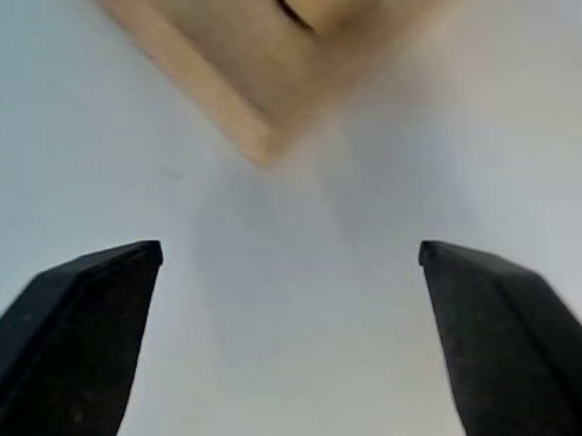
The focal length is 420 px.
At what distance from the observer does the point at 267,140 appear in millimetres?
136

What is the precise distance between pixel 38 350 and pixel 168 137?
8.5cm

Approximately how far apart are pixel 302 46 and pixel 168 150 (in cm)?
5.7

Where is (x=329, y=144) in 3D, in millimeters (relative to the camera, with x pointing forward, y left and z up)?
(145, -13, 25)

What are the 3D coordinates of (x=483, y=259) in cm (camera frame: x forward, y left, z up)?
(7.7, -3.6, -0.8)

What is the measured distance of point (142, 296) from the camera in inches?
3.61

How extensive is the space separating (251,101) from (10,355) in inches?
3.85

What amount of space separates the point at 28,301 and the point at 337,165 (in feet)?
0.330

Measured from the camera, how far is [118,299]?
0.081 meters

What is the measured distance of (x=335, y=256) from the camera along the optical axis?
13.2 cm

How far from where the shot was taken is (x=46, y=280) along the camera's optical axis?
0.070 metres

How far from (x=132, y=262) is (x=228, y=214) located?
4.5 cm

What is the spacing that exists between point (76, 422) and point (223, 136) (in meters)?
0.092

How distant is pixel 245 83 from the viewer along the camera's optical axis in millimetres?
139

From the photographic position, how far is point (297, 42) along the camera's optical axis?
0.145 metres

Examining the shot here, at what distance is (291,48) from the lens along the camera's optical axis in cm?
14.4

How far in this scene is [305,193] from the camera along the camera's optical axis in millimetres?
138

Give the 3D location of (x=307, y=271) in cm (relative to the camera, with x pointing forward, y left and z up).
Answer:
(12.7, -0.5, -1.6)
